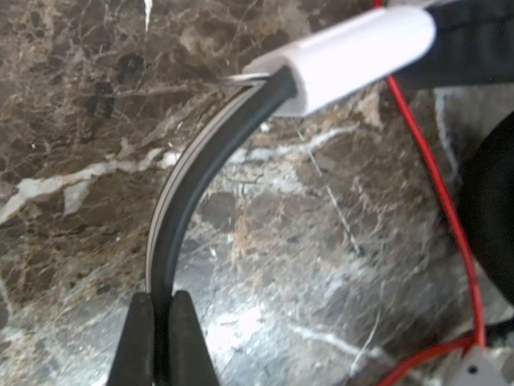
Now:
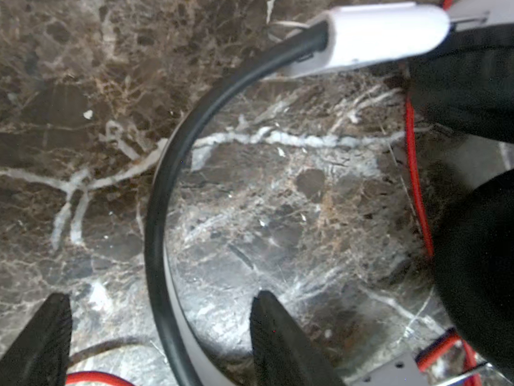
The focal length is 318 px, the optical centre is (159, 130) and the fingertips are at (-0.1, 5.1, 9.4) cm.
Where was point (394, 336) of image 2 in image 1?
[339, 379]
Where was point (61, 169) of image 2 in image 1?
out of view
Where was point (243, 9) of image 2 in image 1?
[114, 10]
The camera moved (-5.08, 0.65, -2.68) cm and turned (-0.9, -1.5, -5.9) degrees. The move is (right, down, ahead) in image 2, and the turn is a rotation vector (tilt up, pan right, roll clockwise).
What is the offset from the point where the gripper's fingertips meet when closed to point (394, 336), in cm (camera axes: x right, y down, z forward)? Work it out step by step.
In image 1: (339, 379)
Lens distortion: small
Corrected for the turn = (339, 379) rotated by (0.9, 1.5, 5.9) degrees = (321, 392)
Shift in x = 321 − 394 = -73 px
Pixels from centre = 321 − 159 = 162 px
Depth = (focal length × move right − pixels from centre × move ahead) ÷ shift = (318 × (-5.08) − 162 × (-2.68)) ÷ (-73) = (-1615.44 − (-434.16)) ÷ (-73) = -1181.28 ÷ (-73) = 16.2 cm
Right of the camera ≈ 12.0 cm
Down from the camera ≈ 9.8 cm
From the fingertips = (right, down, depth) − fingertips = (12.0, 9.8, 16.2) − (-0.1, 5.1, 9.4) = (12.1, 4.7, 6.8) cm
Is that point where the fingertips would close? no
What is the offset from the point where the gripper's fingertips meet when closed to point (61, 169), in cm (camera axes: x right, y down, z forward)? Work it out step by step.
In image 1: out of view, so can't triangulate
Depth ≈ 14.2 cm
Right of the camera = (x − centre x) × depth ÷ focal length = (61 − 159) × 14.2 ÷ 318 = -4.4 cm
Down from the camera = (y − centre y) × depth ÷ focal length = (169 − 130) × 14.2 ÷ 318 = 1.7 cm
From the fingertips = (right, down, depth) − fingertips = (-4.4, 1.7, 14.2) − (-0.1, 5.1, 9.4) = (-4.3, -3.4, 4.8) cm
Is that point where the fingertips would close? no
